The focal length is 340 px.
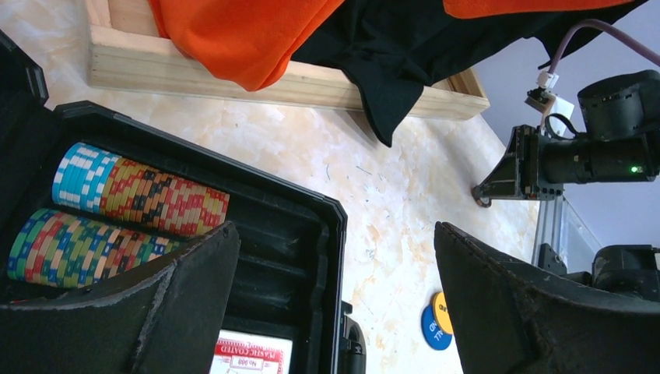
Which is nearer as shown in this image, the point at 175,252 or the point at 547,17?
the point at 175,252

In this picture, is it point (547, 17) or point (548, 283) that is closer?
point (548, 283)

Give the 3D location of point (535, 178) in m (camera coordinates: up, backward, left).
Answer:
(0.012, -0.443, -0.265)

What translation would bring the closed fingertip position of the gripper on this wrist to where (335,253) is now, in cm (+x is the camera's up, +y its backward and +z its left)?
(-3.6, -13.0, 0.0)

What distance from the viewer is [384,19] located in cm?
43.5

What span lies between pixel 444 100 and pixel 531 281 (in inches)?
17.89

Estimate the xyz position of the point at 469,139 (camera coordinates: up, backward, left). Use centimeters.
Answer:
(8.5, -60.3, -24.1)

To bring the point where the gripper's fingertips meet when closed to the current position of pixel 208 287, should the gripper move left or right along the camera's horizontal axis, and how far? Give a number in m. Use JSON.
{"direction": "left", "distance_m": 0.043}

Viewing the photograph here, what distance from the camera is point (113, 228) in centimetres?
19.9

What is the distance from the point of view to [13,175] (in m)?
0.171

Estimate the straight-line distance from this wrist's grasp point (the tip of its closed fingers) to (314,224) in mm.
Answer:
147

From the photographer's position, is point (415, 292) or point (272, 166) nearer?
point (272, 166)

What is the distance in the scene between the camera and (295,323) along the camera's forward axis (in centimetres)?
26.1

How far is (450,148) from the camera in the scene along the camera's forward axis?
550 millimetres

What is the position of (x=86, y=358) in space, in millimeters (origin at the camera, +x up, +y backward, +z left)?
(-31, -60, 45)

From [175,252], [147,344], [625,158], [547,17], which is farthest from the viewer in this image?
[547,17]

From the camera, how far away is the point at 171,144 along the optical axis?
23.1 cm

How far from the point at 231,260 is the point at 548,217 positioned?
71.4cm

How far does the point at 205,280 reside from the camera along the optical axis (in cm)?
11.1

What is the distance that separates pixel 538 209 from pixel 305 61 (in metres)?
0.556

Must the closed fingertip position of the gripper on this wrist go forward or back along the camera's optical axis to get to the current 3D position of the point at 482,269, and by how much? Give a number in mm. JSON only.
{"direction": "back", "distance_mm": 49}

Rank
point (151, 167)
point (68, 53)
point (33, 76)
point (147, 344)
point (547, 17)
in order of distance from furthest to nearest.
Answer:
point (547, 17) → point (68, 53) → point (151, 167) → point (33, 76) → point (147, 344)

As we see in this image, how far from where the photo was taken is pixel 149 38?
0.802 feet

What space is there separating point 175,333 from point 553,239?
734 millimetres

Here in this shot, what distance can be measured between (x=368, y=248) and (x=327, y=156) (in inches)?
4.40

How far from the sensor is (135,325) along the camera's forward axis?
0.239 ft

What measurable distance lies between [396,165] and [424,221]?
82 millimetres
